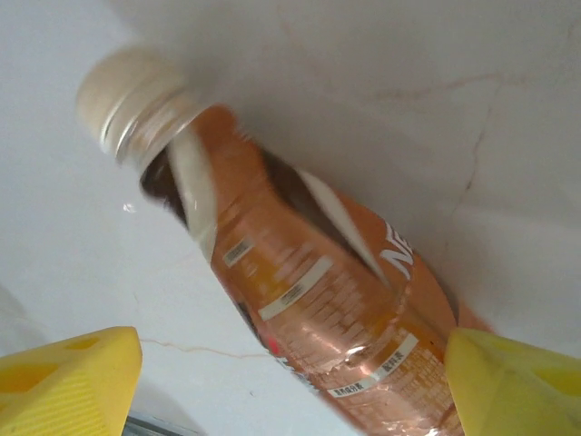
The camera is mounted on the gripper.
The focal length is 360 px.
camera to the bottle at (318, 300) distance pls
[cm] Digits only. 9.4
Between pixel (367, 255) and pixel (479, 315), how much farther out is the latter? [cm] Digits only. 4.3
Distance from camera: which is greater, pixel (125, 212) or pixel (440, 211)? pixel (125, 212)
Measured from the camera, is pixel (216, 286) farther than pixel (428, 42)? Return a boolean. true
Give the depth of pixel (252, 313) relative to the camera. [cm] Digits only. 10.0
